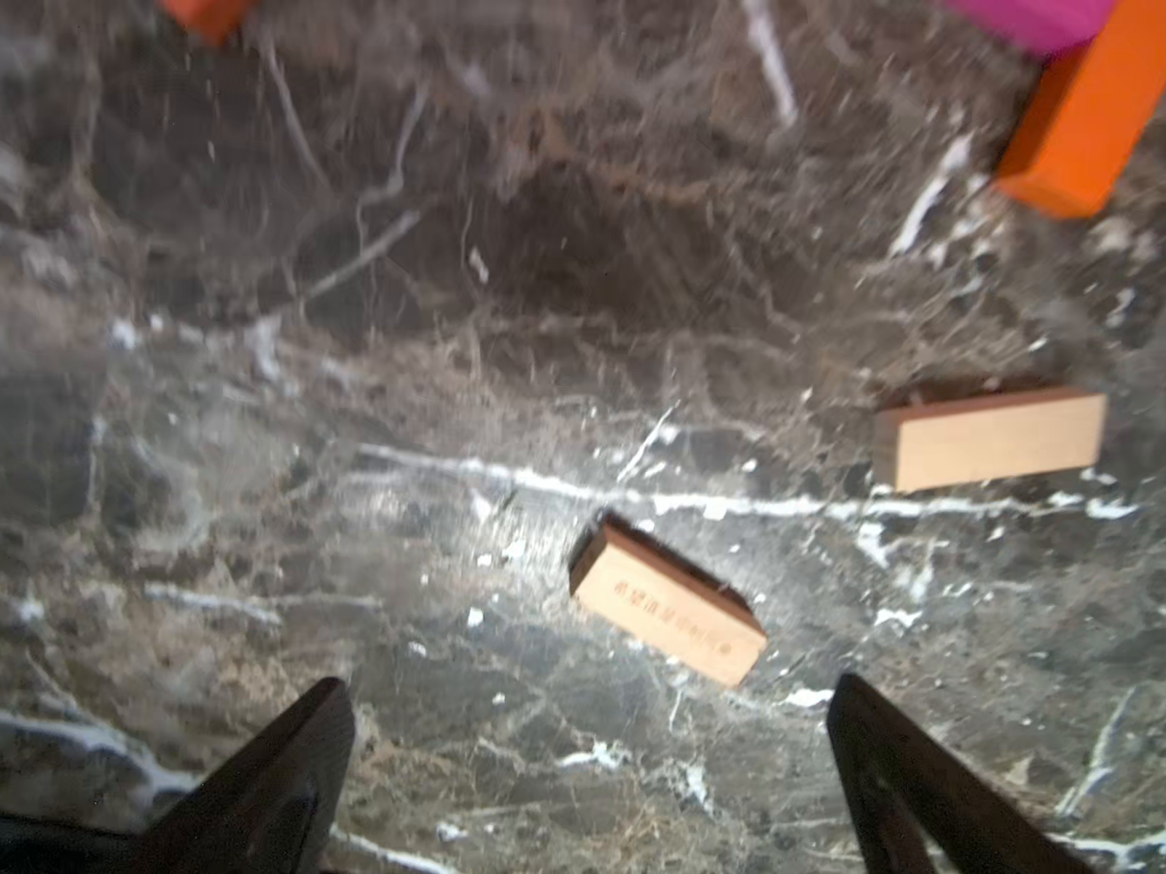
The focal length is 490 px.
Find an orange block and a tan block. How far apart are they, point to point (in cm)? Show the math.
Orange block: pixel (1103, 86), depth: about 14.6 cm
Tan block: pixel (1026, 432), depth: about 17.3 cm
Offset across the image: about 9.7 cm
Depth offset = 17.3 - 14.6 = 2.7 cm
Distance = sqrt(offset across the image^2 + depth offset^2) = sqrt(9.7^2 + 2.7^2) = 10.1 cm
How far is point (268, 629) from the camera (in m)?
0.186
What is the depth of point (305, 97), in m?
0.146
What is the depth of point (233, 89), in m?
0.144
